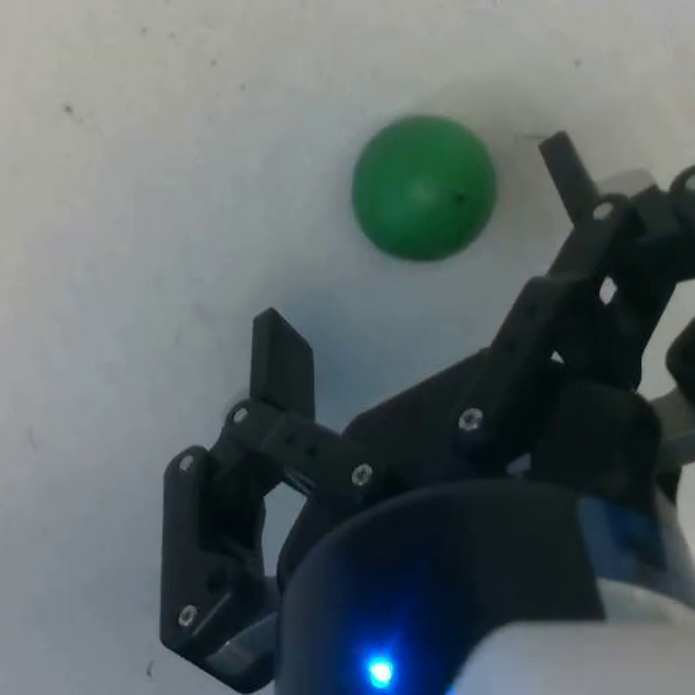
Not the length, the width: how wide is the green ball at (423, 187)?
approx. 43mm

